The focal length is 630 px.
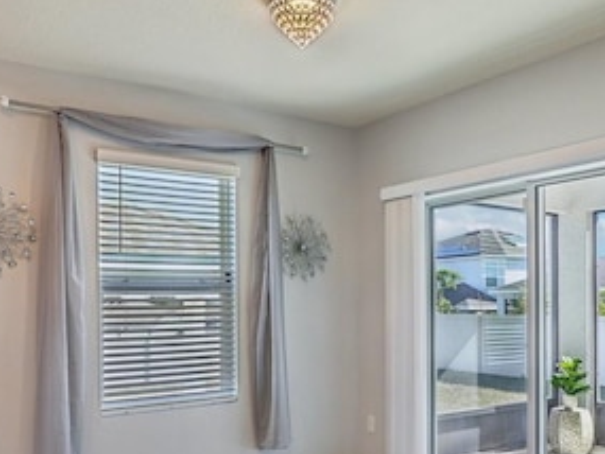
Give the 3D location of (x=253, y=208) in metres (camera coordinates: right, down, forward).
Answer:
(-0.33, -0.10, 4.29)

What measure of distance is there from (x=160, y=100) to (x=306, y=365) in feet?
6.69

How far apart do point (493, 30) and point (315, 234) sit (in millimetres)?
1900

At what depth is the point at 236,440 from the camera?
4.03 meters

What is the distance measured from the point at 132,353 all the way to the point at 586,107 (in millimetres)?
2876

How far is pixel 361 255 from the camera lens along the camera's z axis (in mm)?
4774

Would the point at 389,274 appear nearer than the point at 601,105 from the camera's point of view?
No

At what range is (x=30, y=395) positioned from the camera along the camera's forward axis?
11.0 ft

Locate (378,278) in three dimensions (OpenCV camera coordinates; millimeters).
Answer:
(565, 397, 4589)

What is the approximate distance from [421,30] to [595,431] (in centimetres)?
239

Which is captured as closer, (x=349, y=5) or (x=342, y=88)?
(x=349, y=5)

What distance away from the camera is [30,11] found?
2.99m

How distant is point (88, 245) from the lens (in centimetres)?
365

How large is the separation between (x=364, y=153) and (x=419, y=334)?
148cm

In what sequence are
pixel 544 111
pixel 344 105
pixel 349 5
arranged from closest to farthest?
1. pixel 349 5
2. pixel 544 111
3. pixel 344 105

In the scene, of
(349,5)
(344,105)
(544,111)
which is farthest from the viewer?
(344,105)

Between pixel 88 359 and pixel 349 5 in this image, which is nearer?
pixel 349 5

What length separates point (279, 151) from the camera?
447 cm

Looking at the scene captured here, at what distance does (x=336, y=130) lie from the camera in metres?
4.83

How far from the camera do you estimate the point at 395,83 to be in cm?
394

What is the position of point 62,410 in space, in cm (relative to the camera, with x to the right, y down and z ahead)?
(-129, 99, 327)

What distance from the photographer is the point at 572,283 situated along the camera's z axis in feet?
11.7

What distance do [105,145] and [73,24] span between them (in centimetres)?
81
